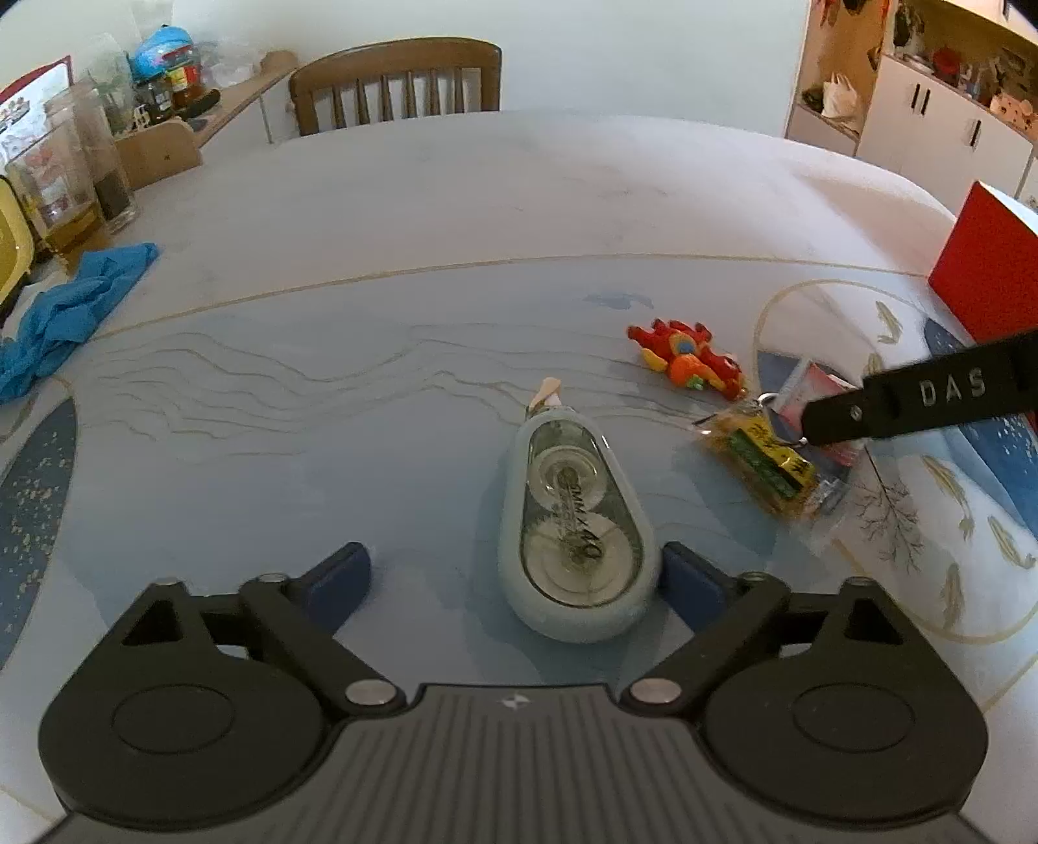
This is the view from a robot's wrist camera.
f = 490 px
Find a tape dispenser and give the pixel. (571, 526)
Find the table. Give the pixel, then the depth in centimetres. (454, 214), 29 cm
